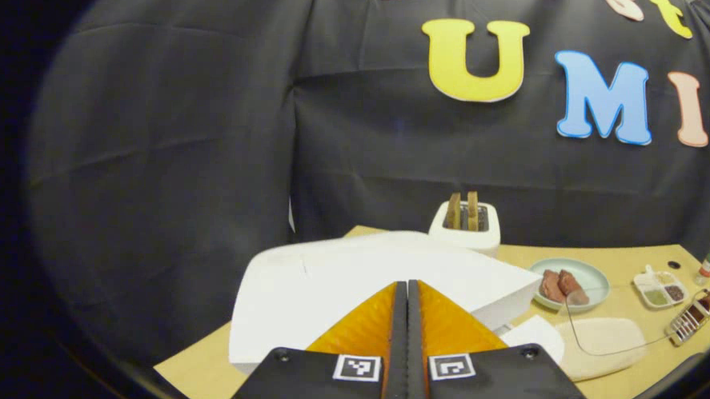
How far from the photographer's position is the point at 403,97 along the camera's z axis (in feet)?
2.535

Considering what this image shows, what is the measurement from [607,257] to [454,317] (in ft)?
2.587

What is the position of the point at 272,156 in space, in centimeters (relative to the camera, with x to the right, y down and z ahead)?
(-33.9, -18.8, 98.5)

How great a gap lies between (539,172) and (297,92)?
1001mm

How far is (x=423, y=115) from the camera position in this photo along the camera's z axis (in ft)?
2.477

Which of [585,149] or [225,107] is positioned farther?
[225,107]

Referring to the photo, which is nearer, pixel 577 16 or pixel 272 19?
pixel 577 16

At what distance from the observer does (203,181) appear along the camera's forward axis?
2.485 ft

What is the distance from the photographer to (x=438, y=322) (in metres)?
0.101

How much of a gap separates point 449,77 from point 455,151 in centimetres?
27.6

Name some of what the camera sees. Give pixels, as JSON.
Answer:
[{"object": "smooth white rice cooker", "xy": [338, 282]}]

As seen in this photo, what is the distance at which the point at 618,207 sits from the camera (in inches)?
18.99

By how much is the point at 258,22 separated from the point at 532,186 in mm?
1194

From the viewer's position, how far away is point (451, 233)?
0.465 meters

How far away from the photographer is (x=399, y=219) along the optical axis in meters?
0.904

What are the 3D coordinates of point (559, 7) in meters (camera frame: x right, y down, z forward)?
(0.631, -0.705, 0.382)

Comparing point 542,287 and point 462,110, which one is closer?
point 542,287

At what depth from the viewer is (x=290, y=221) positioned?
1.175m
